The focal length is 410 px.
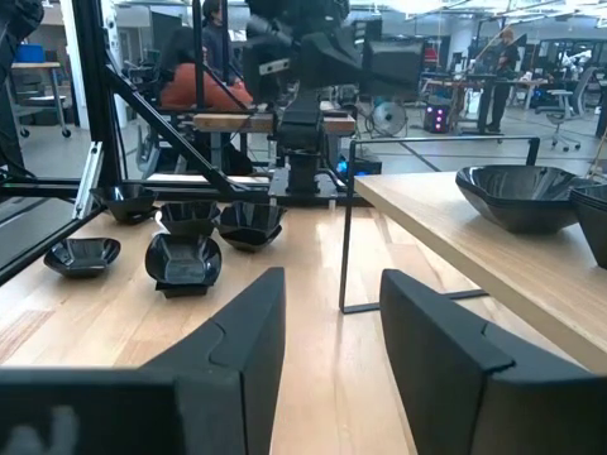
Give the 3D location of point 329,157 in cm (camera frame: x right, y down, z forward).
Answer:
(5.1, -13.9, 81.3)

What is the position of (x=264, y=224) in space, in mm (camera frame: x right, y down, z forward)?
(-61, -5, 650)

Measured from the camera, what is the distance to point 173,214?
2.276ft

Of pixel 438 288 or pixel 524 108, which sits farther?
pixel 524 108

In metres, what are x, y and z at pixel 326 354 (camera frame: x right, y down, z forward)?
(0.022, 0.123, 0.399)

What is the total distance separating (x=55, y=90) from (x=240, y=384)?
5788 millimetres

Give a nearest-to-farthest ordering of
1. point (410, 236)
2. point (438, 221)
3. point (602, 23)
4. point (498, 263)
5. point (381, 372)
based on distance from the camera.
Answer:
point (498, 263) < point (438, 221) < point (381, 372) < point (410, 236) < point (602, 23)

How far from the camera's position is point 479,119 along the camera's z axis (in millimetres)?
4328

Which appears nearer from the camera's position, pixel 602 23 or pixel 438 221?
pixel 438 221

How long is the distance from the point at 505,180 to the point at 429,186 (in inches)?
3.10

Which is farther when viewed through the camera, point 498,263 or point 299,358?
point 299,358

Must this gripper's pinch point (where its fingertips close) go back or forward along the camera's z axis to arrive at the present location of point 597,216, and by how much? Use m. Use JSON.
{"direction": "forward", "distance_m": 0.112}

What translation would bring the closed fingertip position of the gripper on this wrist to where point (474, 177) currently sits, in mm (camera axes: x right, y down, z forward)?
(120, -56, 199)

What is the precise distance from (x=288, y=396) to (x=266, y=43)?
0.352 metres

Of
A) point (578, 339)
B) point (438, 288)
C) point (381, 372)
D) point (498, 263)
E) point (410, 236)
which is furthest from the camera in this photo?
point (410, 236)

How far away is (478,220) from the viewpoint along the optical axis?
30.3 cm

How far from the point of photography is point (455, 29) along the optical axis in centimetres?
426.5

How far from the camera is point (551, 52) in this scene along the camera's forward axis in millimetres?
4148

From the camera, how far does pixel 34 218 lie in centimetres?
73.1

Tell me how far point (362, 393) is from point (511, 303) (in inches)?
7.33

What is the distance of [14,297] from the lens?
47.4cm

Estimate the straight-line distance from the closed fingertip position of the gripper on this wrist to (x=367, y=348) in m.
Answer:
0.321

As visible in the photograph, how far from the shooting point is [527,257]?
24.1cm

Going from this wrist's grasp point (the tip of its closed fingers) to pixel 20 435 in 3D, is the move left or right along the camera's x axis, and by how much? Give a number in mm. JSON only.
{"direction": "left", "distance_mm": 32}

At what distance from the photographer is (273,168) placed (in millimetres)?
944

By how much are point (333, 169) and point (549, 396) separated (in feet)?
2.637

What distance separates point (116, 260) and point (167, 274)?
0.435 ft
